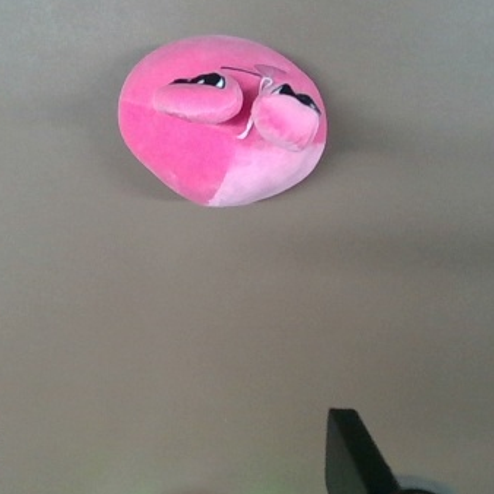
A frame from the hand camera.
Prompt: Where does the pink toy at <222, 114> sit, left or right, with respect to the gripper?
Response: From what I can see, right.

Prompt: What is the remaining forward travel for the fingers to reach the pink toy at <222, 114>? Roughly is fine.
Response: Something like 23cm.

